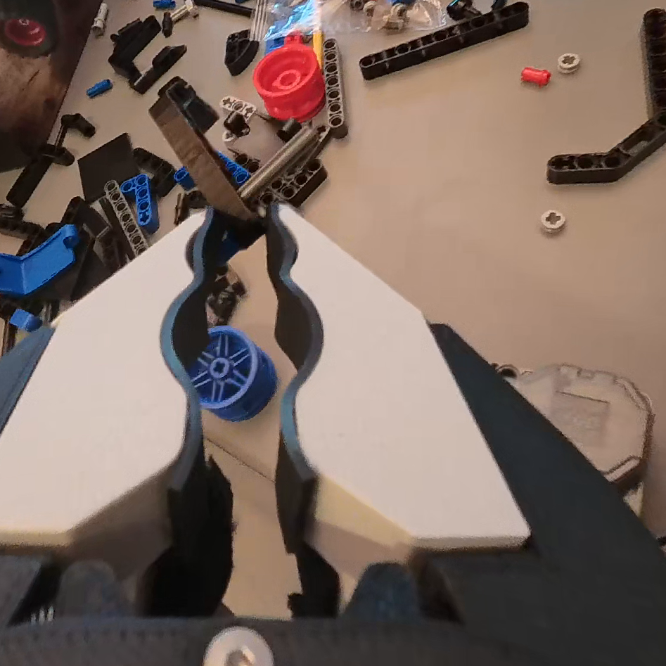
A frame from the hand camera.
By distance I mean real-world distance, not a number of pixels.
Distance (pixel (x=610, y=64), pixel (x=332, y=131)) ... 10.8 cm.
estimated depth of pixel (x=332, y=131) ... 24.2 cm.
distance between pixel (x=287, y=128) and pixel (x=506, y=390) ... 17.7 cm.
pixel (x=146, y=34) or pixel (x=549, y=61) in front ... Pixel (x=549, y=61).
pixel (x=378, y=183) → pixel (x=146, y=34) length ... 18.4 cm.
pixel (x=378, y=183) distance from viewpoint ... 23.4 cm.
